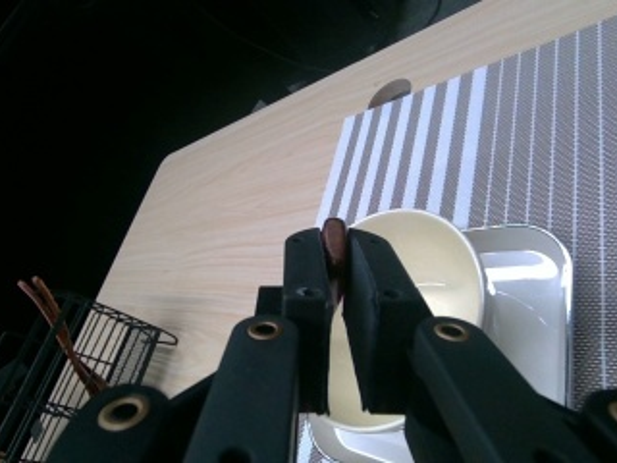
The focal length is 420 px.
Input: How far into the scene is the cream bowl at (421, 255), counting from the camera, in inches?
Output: 10.1 inches
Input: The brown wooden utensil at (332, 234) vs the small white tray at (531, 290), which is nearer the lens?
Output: The brown wooden utensil
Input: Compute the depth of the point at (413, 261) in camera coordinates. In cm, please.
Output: 26.4 centimetres
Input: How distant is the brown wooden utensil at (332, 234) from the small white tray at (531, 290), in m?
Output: 0.178 metres
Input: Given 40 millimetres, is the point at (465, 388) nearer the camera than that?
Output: No
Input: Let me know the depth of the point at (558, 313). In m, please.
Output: 0.226 metres
